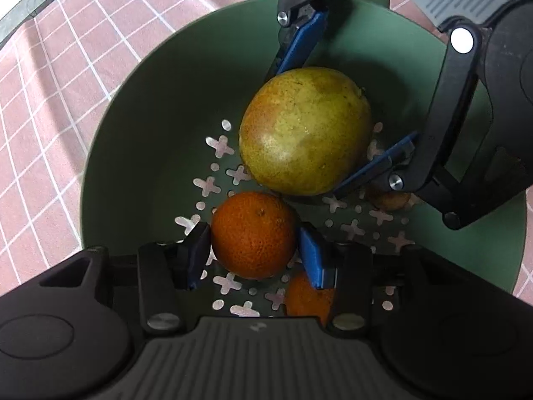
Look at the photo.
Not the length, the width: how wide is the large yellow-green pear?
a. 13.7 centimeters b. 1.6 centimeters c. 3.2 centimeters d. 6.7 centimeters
d.
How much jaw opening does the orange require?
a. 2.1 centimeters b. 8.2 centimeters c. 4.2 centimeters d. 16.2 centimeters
c.
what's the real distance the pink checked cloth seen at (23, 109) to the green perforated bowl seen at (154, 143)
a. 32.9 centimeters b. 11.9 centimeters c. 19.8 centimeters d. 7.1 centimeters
c.
